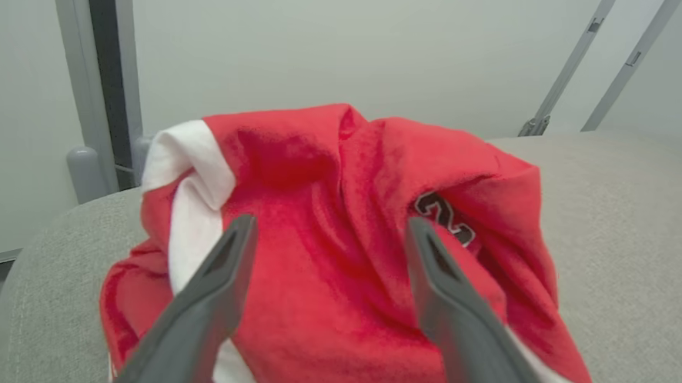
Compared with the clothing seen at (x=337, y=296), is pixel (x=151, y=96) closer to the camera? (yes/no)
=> no
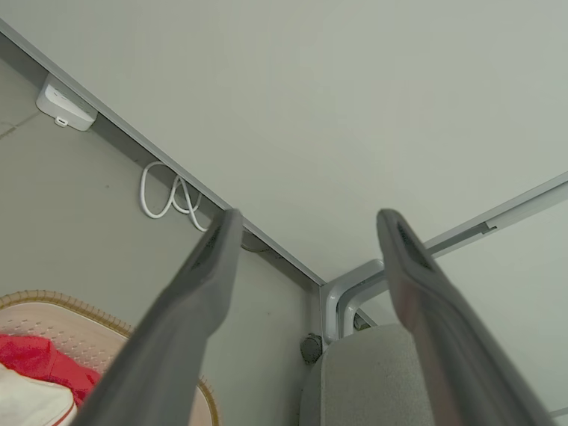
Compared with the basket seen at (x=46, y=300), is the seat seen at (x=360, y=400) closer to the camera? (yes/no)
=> no
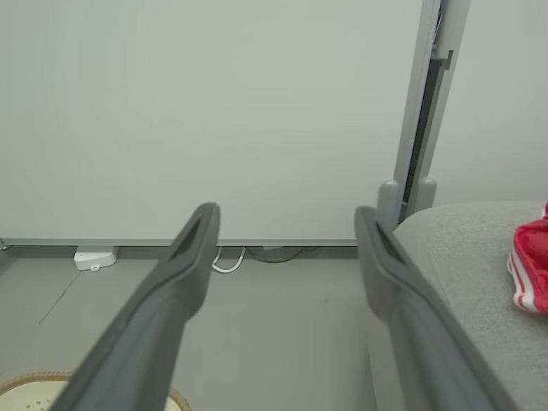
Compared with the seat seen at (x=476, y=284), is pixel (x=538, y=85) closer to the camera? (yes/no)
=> no
